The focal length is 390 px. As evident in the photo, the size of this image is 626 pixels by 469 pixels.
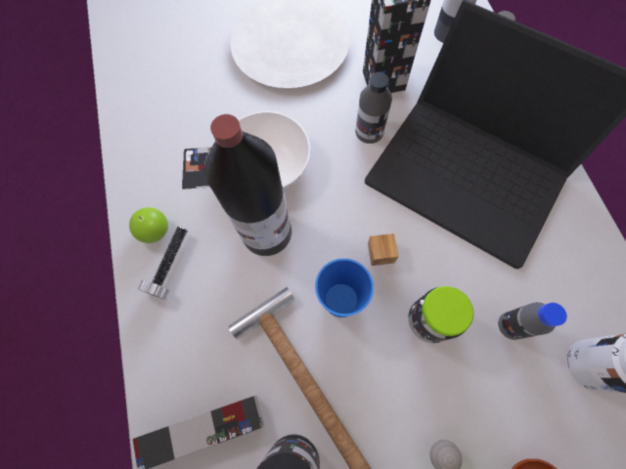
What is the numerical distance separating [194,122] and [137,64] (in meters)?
0.20

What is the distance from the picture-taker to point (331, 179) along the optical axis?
2.370 feet

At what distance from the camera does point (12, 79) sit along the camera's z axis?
1.90 meters

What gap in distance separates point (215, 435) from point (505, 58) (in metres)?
0.72

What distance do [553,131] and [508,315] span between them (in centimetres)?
32.2

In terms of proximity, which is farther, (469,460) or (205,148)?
(205,148)

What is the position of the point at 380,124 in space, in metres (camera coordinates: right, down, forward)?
(0.118, -0.193, 0.692)

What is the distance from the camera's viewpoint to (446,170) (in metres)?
0.71

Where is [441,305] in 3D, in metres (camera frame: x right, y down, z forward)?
(0.176, 0.097, 0.539)

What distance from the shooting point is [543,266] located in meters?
0.66

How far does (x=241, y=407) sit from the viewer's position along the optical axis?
0.56m

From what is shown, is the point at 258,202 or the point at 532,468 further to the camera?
the point at 532,468

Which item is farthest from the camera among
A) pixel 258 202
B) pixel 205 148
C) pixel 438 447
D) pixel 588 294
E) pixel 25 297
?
pixel 25 297

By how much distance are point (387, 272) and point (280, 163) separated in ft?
0.91

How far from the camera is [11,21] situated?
203.3 cm

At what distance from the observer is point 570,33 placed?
6.271 feet

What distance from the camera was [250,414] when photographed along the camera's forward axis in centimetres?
55.8
